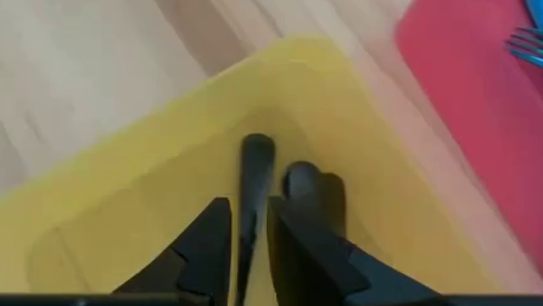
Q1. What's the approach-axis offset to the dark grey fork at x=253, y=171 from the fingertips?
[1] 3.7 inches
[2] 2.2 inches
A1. [1] 3.7 inches

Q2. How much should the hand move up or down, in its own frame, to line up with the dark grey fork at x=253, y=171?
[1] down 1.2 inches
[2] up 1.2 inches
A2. [1] down 1.2 inches

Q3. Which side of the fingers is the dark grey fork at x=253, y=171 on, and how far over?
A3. Right 0.4 inches.

